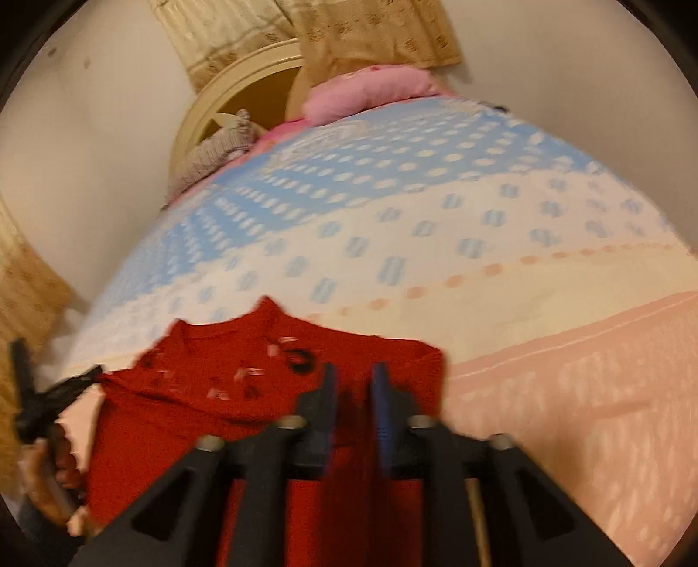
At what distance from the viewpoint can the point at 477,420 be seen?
0.433 ft

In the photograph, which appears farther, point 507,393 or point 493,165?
point 493,165

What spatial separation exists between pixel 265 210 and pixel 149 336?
0.950 ft

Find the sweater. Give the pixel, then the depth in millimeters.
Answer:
(226, 392), 204 millimeters

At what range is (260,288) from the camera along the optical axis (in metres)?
0.288

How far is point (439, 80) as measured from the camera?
1042 mm

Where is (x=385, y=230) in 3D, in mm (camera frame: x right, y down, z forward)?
(35, -73, 272)

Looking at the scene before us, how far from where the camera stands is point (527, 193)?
239 mm

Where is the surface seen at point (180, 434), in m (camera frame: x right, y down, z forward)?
(-0.154, 0.120, 0.185)

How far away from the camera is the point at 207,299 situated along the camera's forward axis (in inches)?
12.54

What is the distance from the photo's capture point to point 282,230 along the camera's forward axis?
0.359 meters

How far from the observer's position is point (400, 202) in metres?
0.299

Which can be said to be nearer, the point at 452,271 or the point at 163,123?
the point at 452,271

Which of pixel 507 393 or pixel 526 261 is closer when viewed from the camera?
pixel 507 393

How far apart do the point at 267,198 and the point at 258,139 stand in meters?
1.110

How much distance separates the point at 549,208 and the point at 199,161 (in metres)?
1.541

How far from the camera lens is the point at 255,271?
0.313m

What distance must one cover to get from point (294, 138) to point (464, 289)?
37.33 inches
